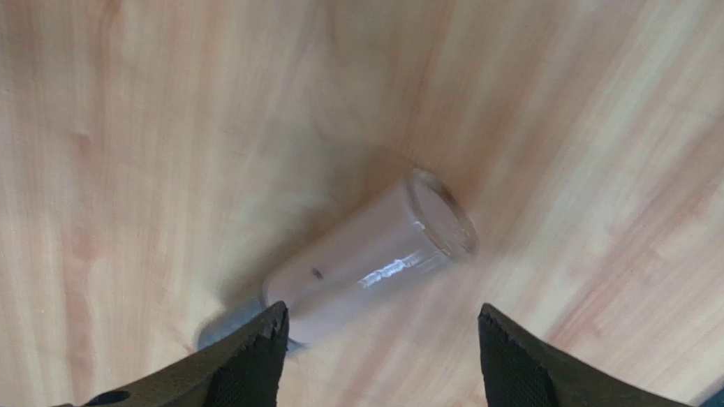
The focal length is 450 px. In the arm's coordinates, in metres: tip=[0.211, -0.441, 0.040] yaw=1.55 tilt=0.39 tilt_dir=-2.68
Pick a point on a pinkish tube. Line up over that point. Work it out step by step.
Pinkish tube: at (368, 262)
Where the gripper would land: (384, 310)
Gap right in the image: about -0.004 m
Gap up in the image: about 0.020 m
Image right, in the arm's axes = (cos(yaw), sin(yaw)) = (cos(1.55), sin(1.55)) = (0.021, 1.000)
Image up, in the arm's axes = (-sin(yaw), cos(yaw)) = (-1.000, 0.021)
Move = gap right * image right + gap up * image up = -0.004 * (0.021, 1.000) + 0.020 * (-1.000, 0.021) = (-0.020, -0.004) m
Target = tip + move = (0.211, -0.441) + (-0.020, -0.004) = (0.191, -0.445) m
Distance to move = sqrt((-0.020)^2 + (-0.004)^2) = 0.02040 m
Lined up already (within 0.02 m)? 0.02040 >= 0.02, so no
